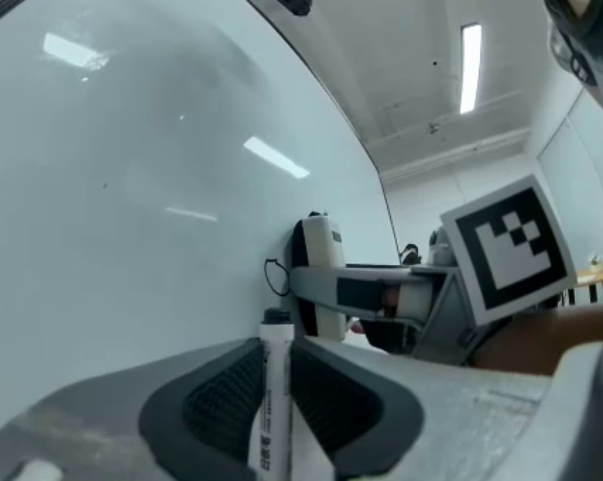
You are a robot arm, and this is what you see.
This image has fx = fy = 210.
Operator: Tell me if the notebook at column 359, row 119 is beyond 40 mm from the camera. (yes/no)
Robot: no notebook visible
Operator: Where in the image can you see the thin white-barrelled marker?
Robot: column 273, row 421
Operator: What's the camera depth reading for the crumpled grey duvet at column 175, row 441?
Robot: crumpled grey duvet not found
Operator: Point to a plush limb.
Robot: not in this picture
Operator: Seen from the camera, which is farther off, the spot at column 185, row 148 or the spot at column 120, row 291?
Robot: the spot at column 185, row 148
